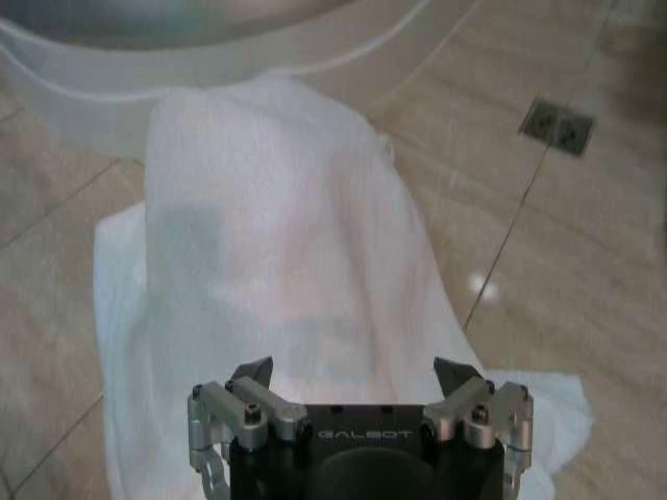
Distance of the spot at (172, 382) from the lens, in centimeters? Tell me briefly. The distance between the lens and the spot at (172, 382) is 27.8 centimeters.
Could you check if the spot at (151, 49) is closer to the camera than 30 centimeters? no
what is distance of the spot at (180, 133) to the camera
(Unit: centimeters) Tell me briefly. The spot at (180, 133) sits 26.6 centimeters from the camera.
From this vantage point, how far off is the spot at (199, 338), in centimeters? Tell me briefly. The spot at (199, 338) lies at roughly 26.8 centimeters from the camera.
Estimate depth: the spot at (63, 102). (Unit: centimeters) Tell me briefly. Relative to the camera, the spot at (63, 102) sits at a depth of 52.8 centimeters.
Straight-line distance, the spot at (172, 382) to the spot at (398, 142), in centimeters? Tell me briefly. The estimated distance from the spot at (398, 142) to the spot at (172, 382) is 40.3 centimeters.
